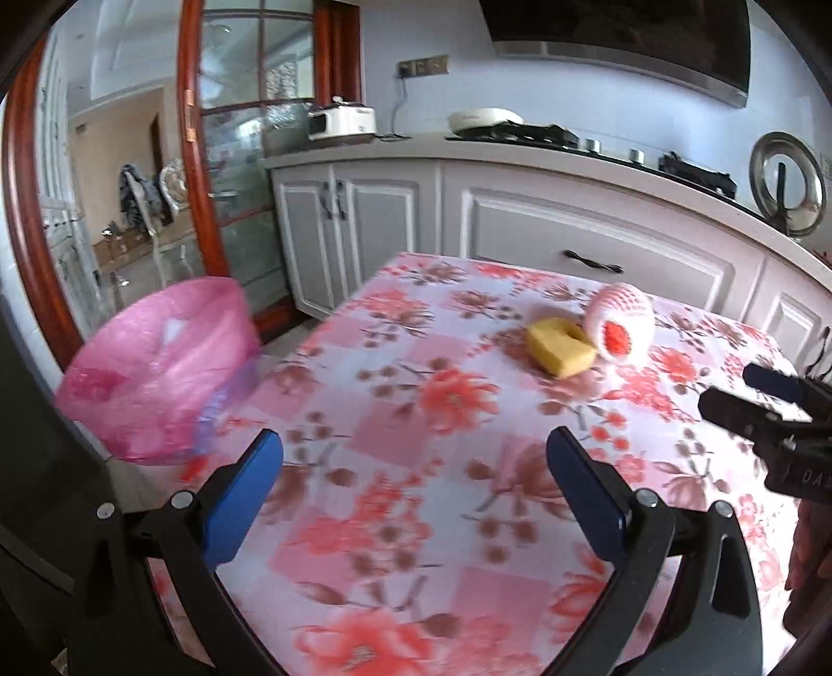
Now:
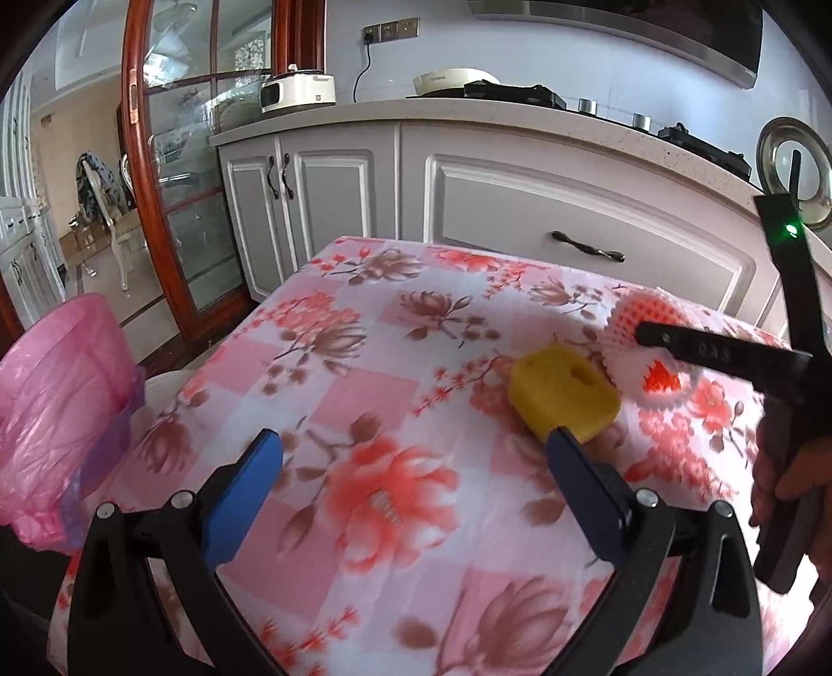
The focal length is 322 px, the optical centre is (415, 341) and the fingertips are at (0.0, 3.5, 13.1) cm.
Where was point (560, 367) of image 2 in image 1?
[557, 329]
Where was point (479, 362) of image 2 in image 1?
[508, 331]
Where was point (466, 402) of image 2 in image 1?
[500, 352]
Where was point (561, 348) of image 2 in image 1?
[558, 319]
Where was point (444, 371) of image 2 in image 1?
[485, 335]
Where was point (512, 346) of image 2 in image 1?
[531, 323]
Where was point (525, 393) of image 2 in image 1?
[535, 341]
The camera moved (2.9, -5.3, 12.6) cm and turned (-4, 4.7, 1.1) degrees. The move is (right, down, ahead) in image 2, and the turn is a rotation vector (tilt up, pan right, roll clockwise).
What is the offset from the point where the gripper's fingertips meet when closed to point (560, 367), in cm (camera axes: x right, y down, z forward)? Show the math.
Match in image 1: (557, 329)
Lens distortion: too large to triangulate
Depth ≈ 18.6 cm
Right of the camera ≈ 9.0 cm
Down from the camera ≈ 1.6 cm
Offset = (right, down, depth) - fingertips = (9.0, 1.6, 18.6) - (0.0, 3.5, 13.1) = (9.0, -1.9, 5.5) cm
Between the fingers? no
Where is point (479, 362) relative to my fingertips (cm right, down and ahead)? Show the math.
Match in image 1: (508, 331)
Lens distortion: small
With the camera's turn undone = (508, 331) rotated by (4, -4.7, -1.1) degrees = (480, 307)
Shift in y = 307 - 362 = -55 px
Pixels from centre = 307 - 341 = -34 px
Depth = (focal length * move down - pixels from centre * move ahead) / shift = (322 * (-5.3) - (-34) * 12.6) / (-55) = (-1706.6 - (-428.4)) / (-55) = -1278.2 / (-55) = 23.2 cm
Right of the camera = (x - centre x) * depth / focal length = (479 - 415) * 23.2 / 322 = 4.6 cm
Down from the camera = (y - centre y) * depth / focal length = (362 - 341) * 23.2 / 322 = 1.5 cm
Offset = (right, down, depth) - fingertips = (4.6, 1.5, 23.2) - (0.0, 3.5, 13.1) = (4.6, -2.0, 10.1) cm
Between the fingers? no
